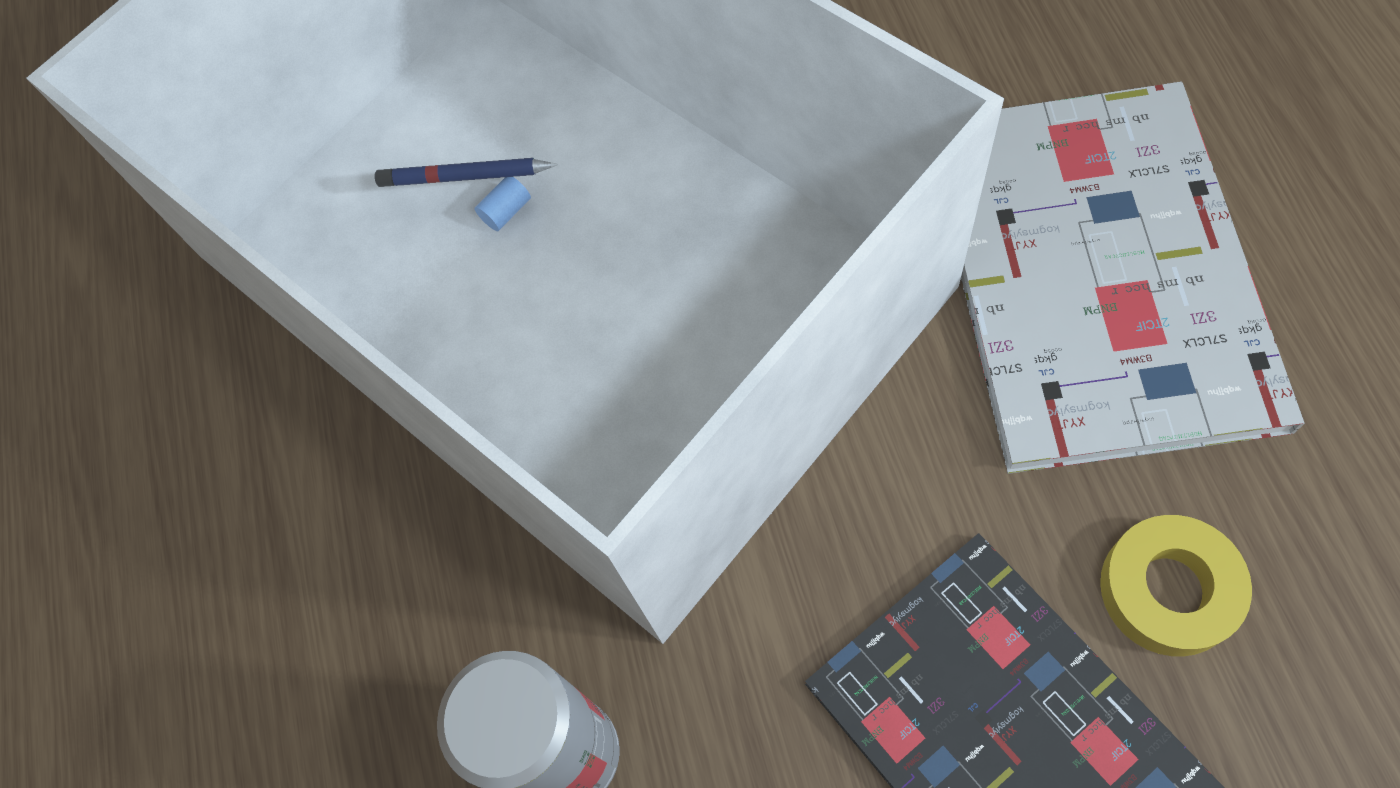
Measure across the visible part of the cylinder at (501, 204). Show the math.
True span ≈ 3.2 cm
Opposite edges: (484, 222), (521, 184)
Span in the image = √((521 − 484)² + (222 − 184)²) = 53 px
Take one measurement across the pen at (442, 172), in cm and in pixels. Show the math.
True span ≈ 10.8 cm
Opposite edges: (375, 178), (556, 164)
Span in the image = √((556 − 375)² + (178 − 164)²) = 182 px
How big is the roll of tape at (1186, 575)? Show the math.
True span ≈ 7.0 cm
Opposite edges: (1126, 636), (1225, 537)
Span in the image = √((1225 − 1126)² + (636 − 537)²) = 140 px
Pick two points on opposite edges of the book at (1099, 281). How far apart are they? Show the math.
True span ≈ 15.3 cm
Opposite edges: (969, 313), (1241, 248)
Span in the image = √((1241 − 969)² + (313 − 248)²) = 280 px
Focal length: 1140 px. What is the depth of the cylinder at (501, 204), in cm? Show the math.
Distance = focal length × true span ÷ span in the image = 1140 × 3.2 ÷ 53 = 68.8 cm
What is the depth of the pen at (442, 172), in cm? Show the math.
Distance = focal length × true span ÷ span in the image = 1140 × 10.8 ÷ 182 = 67.6 cm
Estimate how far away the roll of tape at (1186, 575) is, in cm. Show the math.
Distance = focal length × true span ÷ span in the image = 1140 × 7.0 ÷ 140 = 57.0 cm
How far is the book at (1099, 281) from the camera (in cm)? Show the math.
Distance = focal length × true span ÷ span in the image = 1140 × 15.3 ÷ 280 = 62.3 cm
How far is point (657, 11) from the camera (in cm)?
62.9
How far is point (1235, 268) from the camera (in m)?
0.622
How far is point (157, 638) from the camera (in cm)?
61.1
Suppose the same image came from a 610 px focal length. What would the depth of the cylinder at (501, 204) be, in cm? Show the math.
Distance = focal length × true span ÷ span in the image = 610 × 3.2 ÷ 53 = 36.8 cm
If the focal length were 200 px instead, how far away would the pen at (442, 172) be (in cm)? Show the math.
Distance = focal length × true span ÷ span in the image = 200 × 10.8 ÷ 182 = 11.9 cm
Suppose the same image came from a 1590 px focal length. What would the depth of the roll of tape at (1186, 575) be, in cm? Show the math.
Distance = focal length × true span ÷ span in the image = 1590 × 7.0 ÷ 140 = 79.5 cm
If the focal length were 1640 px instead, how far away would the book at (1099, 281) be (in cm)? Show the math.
Distance = focal length × true span ÷ span in the image = 1640 × 15.3 ÷ 280 = 89.6 cm
